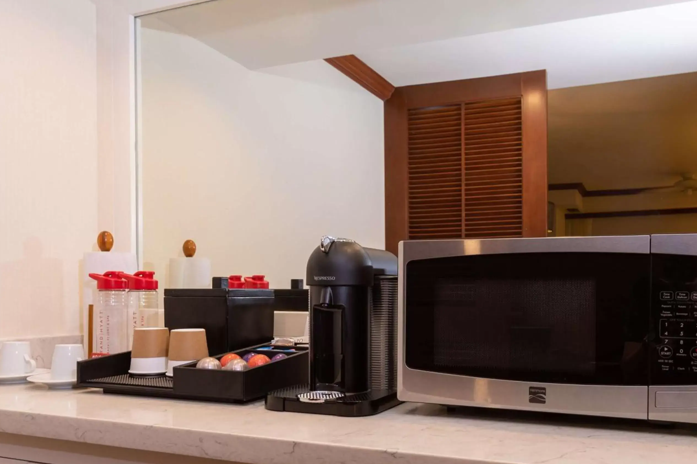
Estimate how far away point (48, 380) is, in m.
1.232
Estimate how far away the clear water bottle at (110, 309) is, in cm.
139.5
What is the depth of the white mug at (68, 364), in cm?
124.7
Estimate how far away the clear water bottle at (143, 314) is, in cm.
142.3
